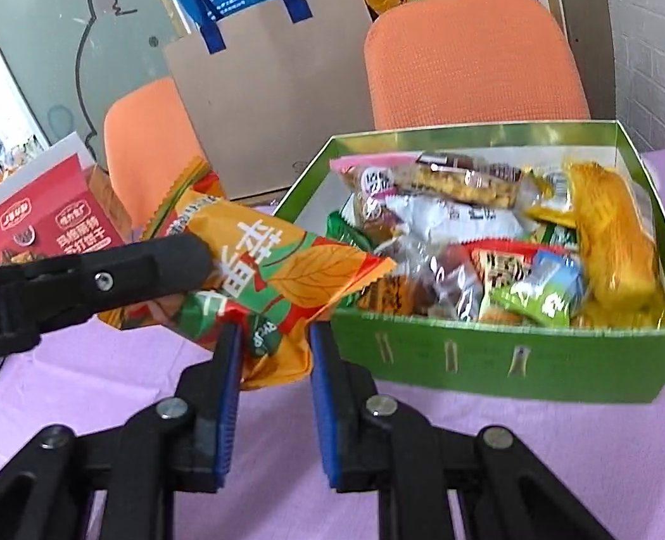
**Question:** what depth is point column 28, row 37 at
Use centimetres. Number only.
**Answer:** 88.7

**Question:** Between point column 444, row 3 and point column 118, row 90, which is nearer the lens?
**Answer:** point column 444, row 3

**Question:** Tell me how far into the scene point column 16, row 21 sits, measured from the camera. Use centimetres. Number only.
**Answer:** 83.6

